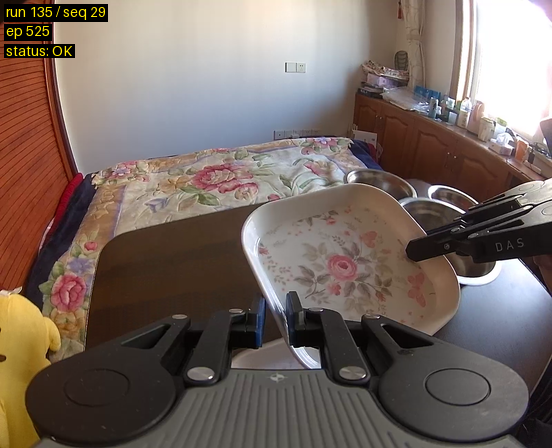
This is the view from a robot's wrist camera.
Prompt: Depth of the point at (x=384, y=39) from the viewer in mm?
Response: 1599 millimeters

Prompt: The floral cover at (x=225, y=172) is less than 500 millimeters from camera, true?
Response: nope

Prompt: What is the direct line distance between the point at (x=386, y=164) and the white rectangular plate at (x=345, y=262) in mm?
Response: 1901 millimeters

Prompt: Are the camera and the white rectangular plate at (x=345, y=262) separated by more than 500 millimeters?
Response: nope

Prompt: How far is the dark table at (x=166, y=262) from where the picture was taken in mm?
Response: 315 millimeters

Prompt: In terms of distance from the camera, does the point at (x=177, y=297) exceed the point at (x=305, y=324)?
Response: yep

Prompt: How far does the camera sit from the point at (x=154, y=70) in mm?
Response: 1377 millimeters

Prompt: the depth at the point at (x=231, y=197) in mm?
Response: 921 millimeters

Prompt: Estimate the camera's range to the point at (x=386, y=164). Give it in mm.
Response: 1813 millimeters

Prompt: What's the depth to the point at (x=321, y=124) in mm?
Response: 2035 millimeters

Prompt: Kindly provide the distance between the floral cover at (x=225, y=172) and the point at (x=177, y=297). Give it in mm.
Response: 890 millimeters

